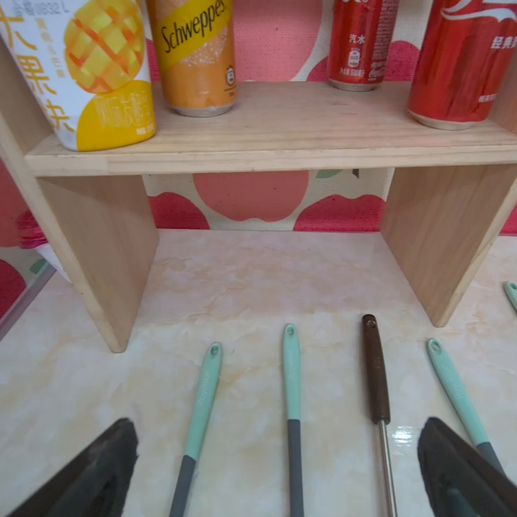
### Straight-line distance, gripper fingertips to the mint-handled utensil at <210, 372>?
(a) 134 millimeters
(b) 411 millimeters
(c) 235 millimeters
c

### does the tool need to go right to center on the dark brown handle at <373, 355>
(a) Yes
(b) No
a

### Approach-axis distance from fingertips to the dark brown handle at <373, 355>, please.
(a) 181 millimeters
(b) 311 millimeters
a

